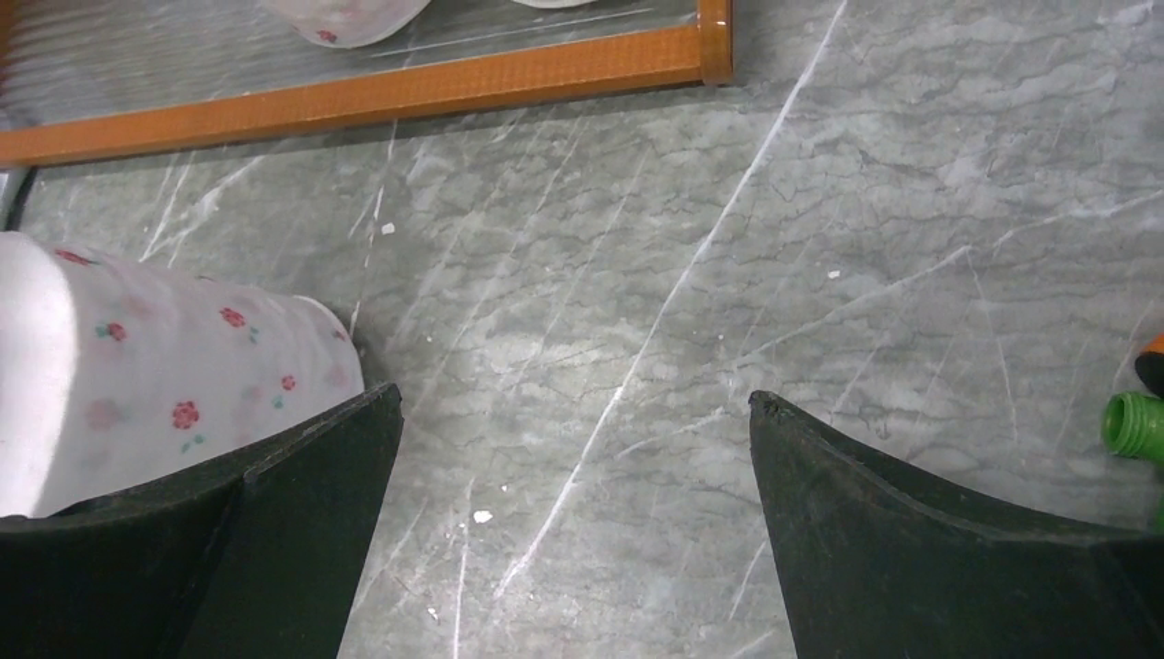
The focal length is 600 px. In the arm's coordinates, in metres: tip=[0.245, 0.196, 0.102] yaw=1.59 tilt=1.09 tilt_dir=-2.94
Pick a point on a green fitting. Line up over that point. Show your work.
Green fitting: pixel (1133, 415)
Going straight down, the gripper lands at: (654, 416)
Gap right in the picture ~ 0.149 m
Gap up in the picture ~ -0.002 m
Picture right, in the arm's axes = (cos(yaw), sin(yaw)) = (cos(1.59), sin(1.59)) = (-0.019, 1.000)
Picture up, in the arm's axes = (-sin(yaw), cos(yaw)) = (-1.000, -0.019)
Move = gap right * picture right + gap up * picture up = 0.149 * (-0.019, 1.000) + (-0.002) * (-1.000, -0.019) = (-0.001, 0.149) m
Target = tip + move = (0.245, 0.196) + (-0.001, 0.149) = (0.244, 0.345) m
Length of the move = sqrt((-0.001)**2 + 0.149**2) = 0.149 m
Lined up before the move (within 0.02 m)? 0.149 >= 0.02, so no
